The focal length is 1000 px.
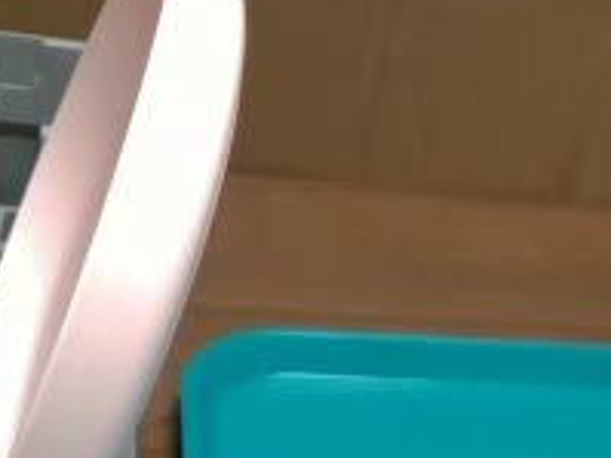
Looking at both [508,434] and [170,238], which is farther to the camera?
[508,434]

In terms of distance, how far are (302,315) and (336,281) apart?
0.044 metres

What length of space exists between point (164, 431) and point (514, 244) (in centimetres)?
28.7

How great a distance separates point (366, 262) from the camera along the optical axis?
0.544 m

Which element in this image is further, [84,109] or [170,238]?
[84,109]

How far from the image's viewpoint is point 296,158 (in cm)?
62.2

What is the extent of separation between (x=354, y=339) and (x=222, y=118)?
0.859 feet

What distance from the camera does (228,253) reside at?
528mm

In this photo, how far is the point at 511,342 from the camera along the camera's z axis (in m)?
0.451

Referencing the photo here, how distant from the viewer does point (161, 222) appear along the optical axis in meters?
0.172

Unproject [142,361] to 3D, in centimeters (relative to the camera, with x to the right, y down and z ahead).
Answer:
(-2.8, 2.3, 17.2)

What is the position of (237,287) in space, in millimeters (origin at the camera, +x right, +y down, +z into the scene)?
(-34, 30, 499)

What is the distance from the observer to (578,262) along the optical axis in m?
0.586

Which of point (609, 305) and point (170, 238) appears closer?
point (170, 238)

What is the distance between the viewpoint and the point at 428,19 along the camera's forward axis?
593 mm

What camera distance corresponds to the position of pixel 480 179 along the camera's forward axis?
25.52 inches

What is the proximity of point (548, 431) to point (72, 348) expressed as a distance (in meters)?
0.299
